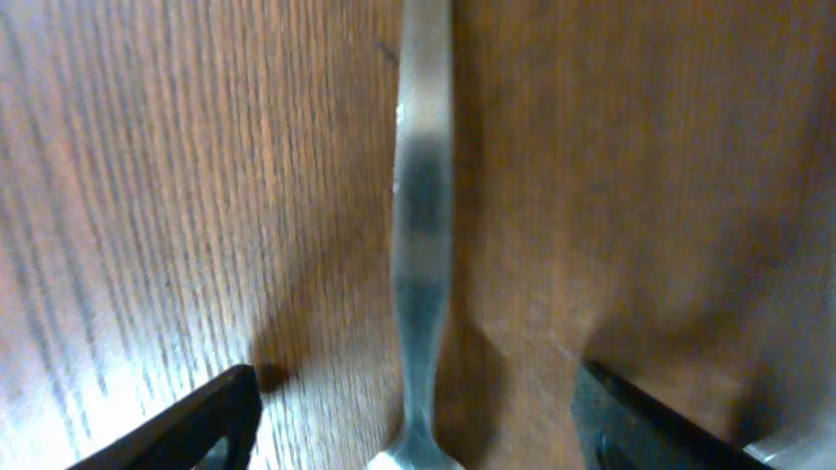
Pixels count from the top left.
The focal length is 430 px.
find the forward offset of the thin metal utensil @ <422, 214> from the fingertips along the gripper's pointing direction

Something like 11 millimetres.

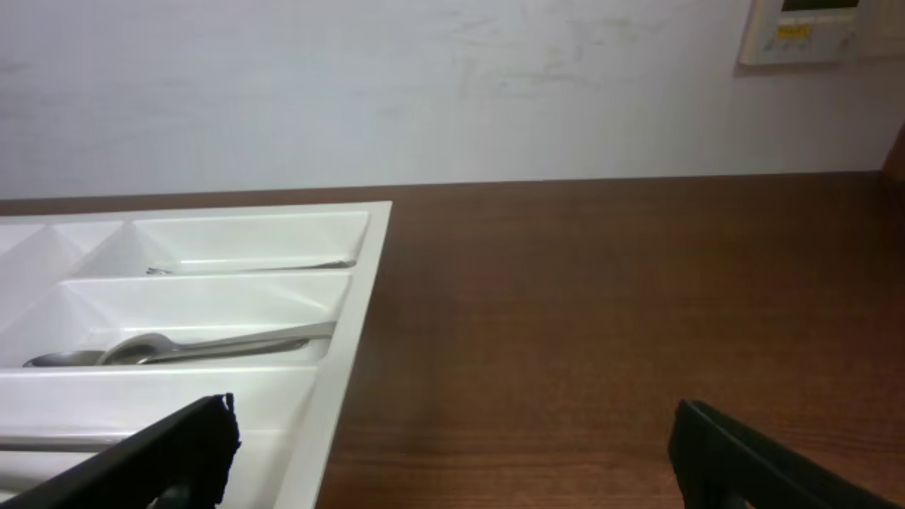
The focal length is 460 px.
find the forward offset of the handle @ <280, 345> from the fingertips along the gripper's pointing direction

Something like 237 millimetres.

